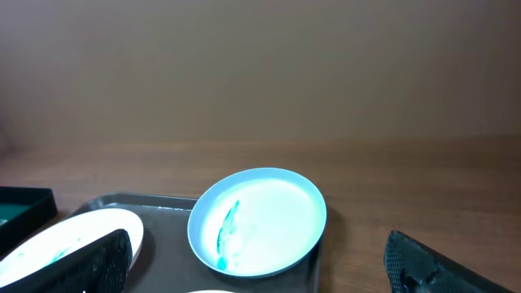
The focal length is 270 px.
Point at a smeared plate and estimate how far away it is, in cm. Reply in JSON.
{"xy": [257, 219], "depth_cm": 36.4}
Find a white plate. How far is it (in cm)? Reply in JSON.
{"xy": [80, 230], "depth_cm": 39.5}
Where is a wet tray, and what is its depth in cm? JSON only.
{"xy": [168, 269], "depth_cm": 32.0}
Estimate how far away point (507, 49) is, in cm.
46.3
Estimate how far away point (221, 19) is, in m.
0.539
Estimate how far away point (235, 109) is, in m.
0.622
